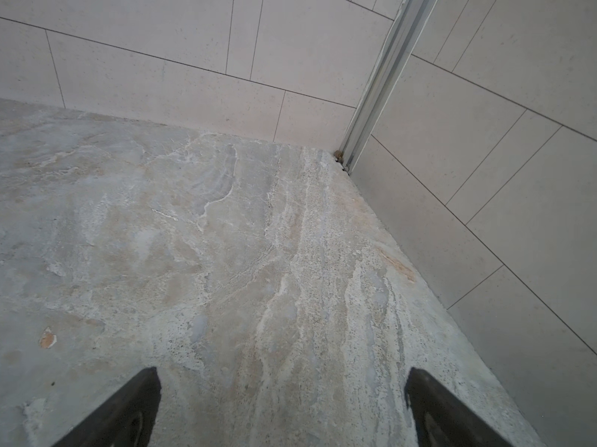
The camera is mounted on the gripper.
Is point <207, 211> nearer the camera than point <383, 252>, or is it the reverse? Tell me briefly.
Point <207, 211>, it seems.

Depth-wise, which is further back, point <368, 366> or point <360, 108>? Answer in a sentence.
Point <360, 108> is the more distant one.

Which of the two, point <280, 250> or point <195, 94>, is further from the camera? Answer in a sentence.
Point <195, 94> is further away.

